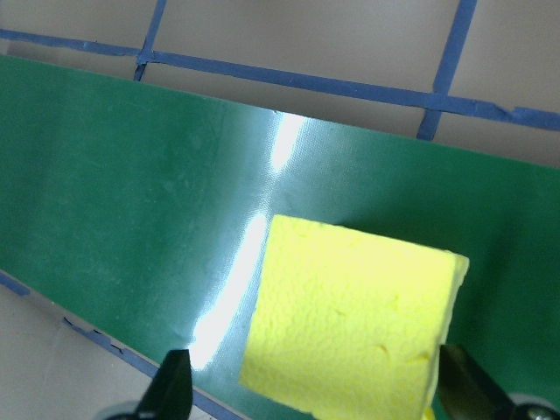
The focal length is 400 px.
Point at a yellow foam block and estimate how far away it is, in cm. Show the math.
Location: (350, 324)
Edge pixels: (256, 306), (438, 348)
Size in the image = sqrt((438 - 256)^2 + (348 - 306)^2) = 187 px
Actual size ≈ 6.4 cm
Distance from the camera = focal length * actual size / size in the image = 400 * 6.4 / 187 = 13.7 cm
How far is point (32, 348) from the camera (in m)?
0.374
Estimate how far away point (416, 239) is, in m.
0.172
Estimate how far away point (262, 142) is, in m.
0.208
